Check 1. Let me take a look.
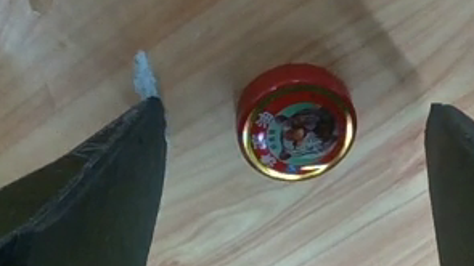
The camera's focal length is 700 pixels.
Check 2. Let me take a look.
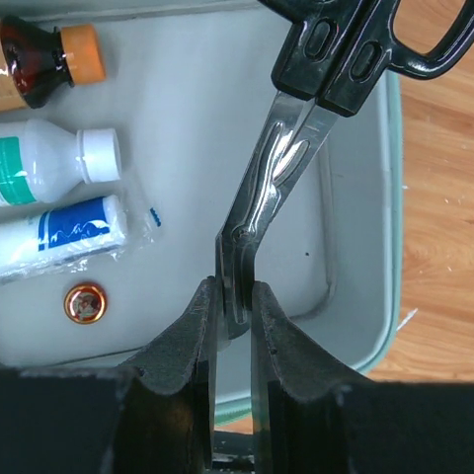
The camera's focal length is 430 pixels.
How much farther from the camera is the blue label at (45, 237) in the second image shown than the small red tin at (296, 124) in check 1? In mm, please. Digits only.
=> 88
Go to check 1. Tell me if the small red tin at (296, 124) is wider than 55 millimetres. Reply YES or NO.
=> NO
